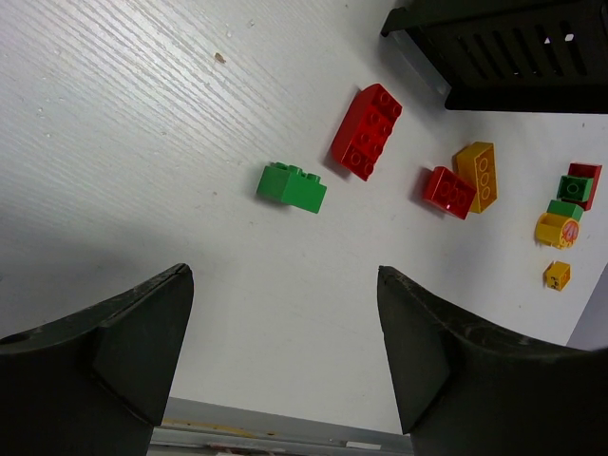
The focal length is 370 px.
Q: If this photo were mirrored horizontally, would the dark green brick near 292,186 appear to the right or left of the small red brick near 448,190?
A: Right.
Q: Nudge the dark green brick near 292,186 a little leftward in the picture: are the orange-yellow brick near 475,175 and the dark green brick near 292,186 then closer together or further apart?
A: Further apart.
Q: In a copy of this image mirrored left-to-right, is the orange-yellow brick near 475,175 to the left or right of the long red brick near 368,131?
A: Left.
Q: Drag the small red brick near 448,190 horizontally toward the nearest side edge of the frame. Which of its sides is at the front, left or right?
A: Right.
